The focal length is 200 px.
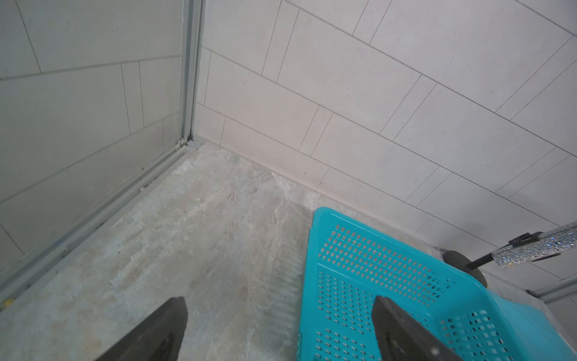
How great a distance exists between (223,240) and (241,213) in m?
0.068

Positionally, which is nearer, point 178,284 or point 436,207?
point 178,284

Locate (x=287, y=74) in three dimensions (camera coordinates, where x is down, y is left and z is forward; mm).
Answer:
(-234, -6, 464)

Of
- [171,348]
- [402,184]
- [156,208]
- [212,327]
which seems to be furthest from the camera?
[402,184]

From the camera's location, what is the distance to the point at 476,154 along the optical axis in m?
0.470

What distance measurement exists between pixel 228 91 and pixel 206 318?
0.445m

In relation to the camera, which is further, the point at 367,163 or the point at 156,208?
the point at 367,163

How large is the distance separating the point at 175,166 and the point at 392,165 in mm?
524

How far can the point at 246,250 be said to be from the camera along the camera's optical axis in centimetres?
34.6

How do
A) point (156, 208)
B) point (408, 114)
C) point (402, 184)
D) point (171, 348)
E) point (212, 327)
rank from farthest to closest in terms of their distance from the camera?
point (402, 184) → point (408, 114) → point (156, 208) → point (212, 327) → point (171, 348)

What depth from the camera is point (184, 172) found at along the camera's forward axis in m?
0.419

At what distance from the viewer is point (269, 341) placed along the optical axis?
26.9cm

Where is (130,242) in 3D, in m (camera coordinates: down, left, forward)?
(0.080, 0.223, 0.292)

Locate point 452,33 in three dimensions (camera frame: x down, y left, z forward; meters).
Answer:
(-0.259, -0.311, 0.373)

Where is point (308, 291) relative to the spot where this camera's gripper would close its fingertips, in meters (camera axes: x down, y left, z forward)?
(0.066, -0.028, 0.136)

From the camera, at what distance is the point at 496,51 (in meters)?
0.373

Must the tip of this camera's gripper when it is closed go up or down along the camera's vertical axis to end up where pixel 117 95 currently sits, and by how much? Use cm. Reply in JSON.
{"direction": "up", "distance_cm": 17.5}

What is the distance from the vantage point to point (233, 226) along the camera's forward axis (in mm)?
371

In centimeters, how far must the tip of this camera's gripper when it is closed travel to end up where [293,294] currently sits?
25.7

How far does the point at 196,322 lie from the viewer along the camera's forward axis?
0.255 m

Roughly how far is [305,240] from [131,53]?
0.409 m

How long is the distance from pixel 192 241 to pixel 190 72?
1.082 feet

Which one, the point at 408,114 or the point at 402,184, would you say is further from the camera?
the point at 402,184

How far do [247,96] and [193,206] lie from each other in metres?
0.283

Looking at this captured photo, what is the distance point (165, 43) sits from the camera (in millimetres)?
351

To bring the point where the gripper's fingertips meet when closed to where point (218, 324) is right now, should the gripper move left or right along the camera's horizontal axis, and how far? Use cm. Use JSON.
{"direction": "left", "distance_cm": 8.6}

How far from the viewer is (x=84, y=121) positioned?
0.275 m
